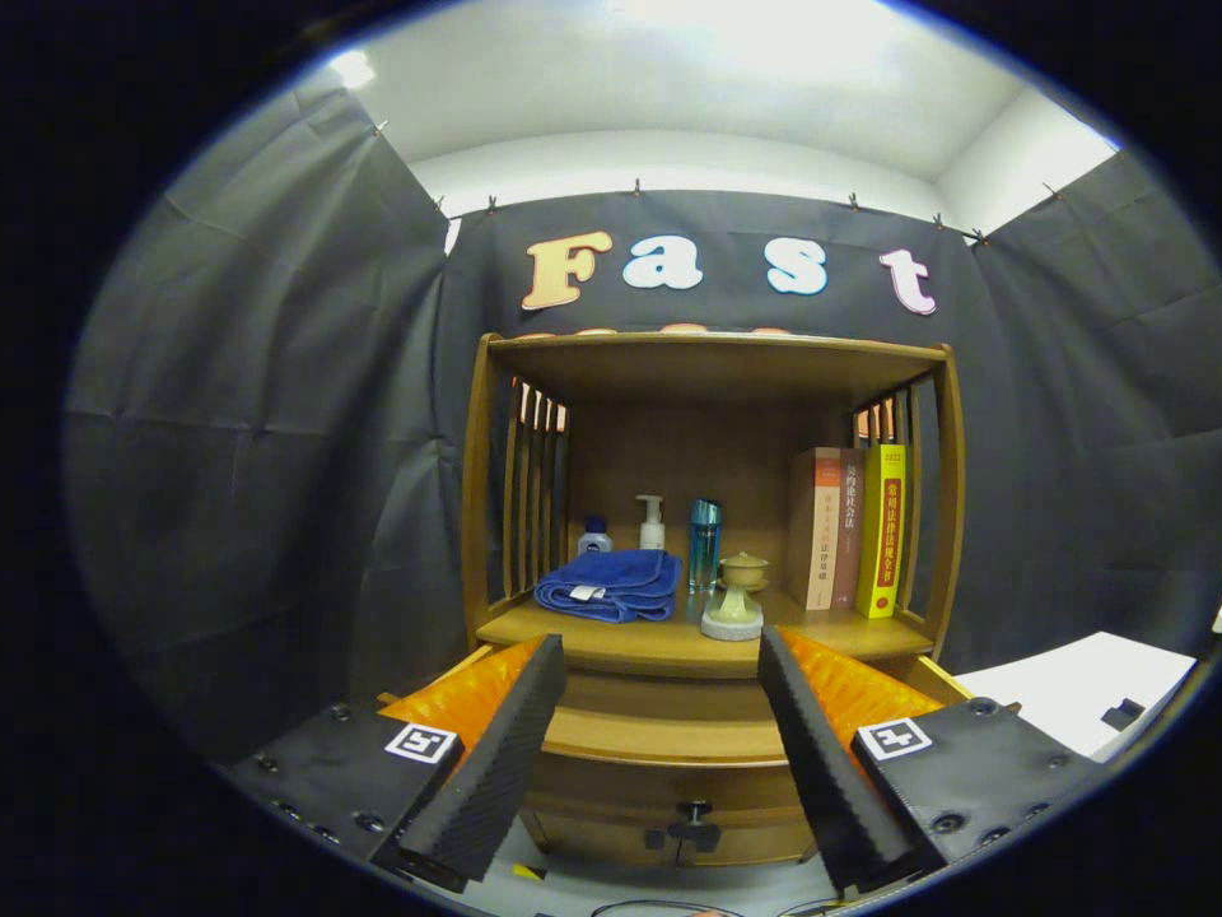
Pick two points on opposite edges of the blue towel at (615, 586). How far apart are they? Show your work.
Physical size: about 19.8 cm
Edges: (536, 586), (675, 586)
Apparent size = 675 - 536 = 139 px
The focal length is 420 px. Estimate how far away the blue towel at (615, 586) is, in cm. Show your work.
Distance from the camera = focal length * physical size / apparent size = 420 * 19.8 / 139 = 59.8 cm
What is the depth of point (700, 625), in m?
0.494
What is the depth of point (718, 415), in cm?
80.6
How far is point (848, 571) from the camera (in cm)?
57.9
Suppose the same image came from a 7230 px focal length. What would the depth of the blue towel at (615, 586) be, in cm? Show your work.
Distance from the camera = focal length * physical size / apparent size = 7230 * 19.8 / 139 = 1029.9 cm
